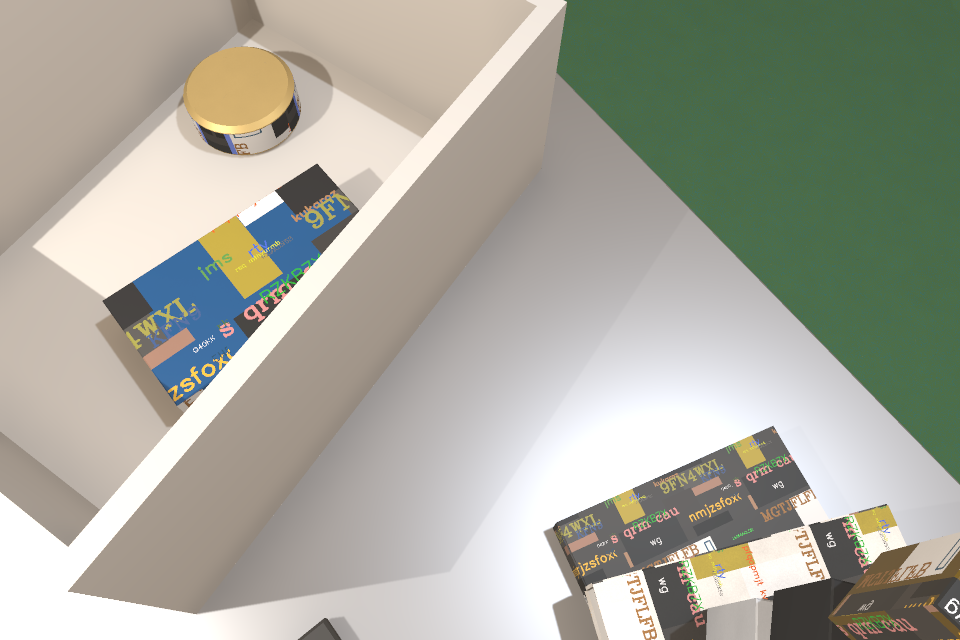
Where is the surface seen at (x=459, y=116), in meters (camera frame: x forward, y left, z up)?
(0.425, 0.011, 0.112)

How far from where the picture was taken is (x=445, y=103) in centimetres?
59.7

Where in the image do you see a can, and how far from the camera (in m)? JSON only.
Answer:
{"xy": [242, 100], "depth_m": 0.590}

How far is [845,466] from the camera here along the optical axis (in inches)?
20.58

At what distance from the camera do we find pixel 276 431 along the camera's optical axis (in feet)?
1.41

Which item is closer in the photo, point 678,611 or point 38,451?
point 678,611

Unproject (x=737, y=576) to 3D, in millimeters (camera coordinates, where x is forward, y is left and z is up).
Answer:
(439, -146, -145)

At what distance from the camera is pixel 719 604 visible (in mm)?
433

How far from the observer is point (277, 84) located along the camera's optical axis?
0.60 metres

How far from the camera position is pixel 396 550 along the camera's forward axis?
0.49 metres

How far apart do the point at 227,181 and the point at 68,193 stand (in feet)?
0.40

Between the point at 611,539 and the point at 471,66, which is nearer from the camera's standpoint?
the point at 611,539

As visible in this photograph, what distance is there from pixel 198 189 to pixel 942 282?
4.673 ft

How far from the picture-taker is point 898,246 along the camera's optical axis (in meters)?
1.52

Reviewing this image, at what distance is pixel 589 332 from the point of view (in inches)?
22.01

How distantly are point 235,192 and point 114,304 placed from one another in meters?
0.13

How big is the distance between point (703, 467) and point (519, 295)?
0.18m

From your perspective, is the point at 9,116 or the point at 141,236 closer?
the point at 9,116
